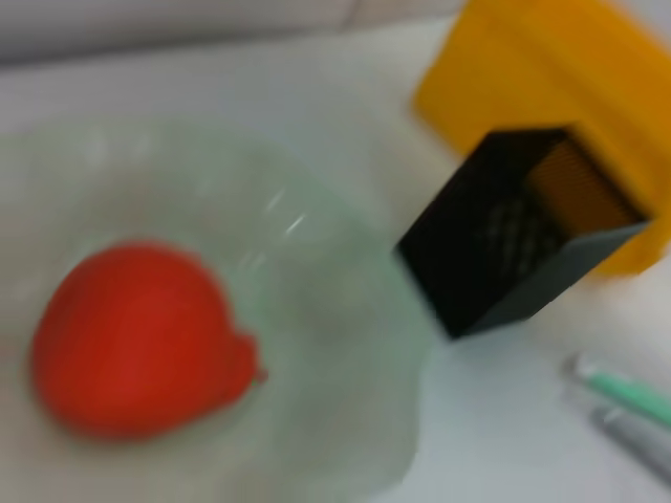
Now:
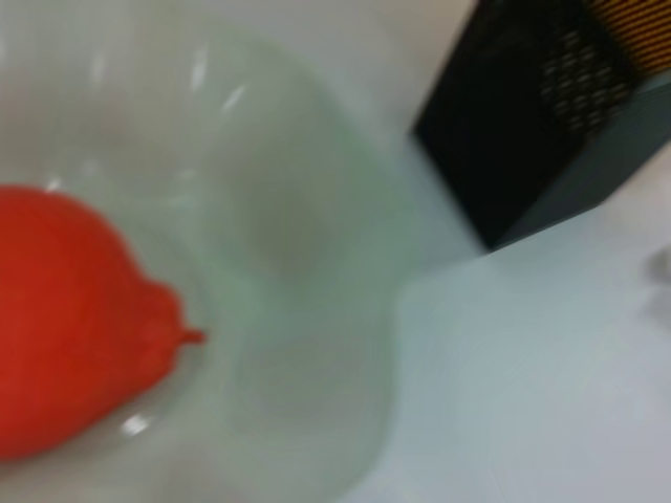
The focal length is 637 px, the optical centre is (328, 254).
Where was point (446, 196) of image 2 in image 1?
[419, 296]
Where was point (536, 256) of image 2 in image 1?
[479, 348]
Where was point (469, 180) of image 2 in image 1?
[440, 286]
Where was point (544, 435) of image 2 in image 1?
[483, 478]
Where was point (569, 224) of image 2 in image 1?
[501, 329]
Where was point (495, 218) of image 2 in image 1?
[457, 315]
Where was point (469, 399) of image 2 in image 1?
[432, 445]
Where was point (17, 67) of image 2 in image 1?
[133, 154]
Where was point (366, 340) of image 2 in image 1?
[366, 389]
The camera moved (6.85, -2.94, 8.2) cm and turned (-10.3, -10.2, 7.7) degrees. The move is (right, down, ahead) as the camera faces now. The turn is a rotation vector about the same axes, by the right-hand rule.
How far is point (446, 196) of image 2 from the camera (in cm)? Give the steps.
In image 1: (419, 296)
Lens distortion: small
With the camera's turn undone = (419, 296) rotated by (10.3, 10.2, -7.7) degrees = (537, 159)
Parallax in x = 537 - 446 = 91 px
Pixels from centre = 537 - 328 = 209 px
Depth = (focal length * move right - pixels from centre * move ahead) / parallax = (637 * 6.85 - 209 * 8.2) / 91 = (4363.45 - 1713.8) / 91 = 2649.65 / 91 = 29.1 cm
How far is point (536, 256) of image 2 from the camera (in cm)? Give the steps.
In image 1: (479, 348)
Lens distortion: small
With the camera's turn undone = (479, 348) rotated by (10.3, 10.2, -7.7) degrees = (608, 205)
Parallax in x = 608 - 536 = 72 px
Pixels from centre = 608 - 328 = 280 px
Depth = (focal length * move right - pixels from centre * move ahead) / parallax = (637 * 6.85 - 280 * 8.2) / 72 = (4363.45 - 2296) / 72 = 2067.45 / 72 = 28.7 cm
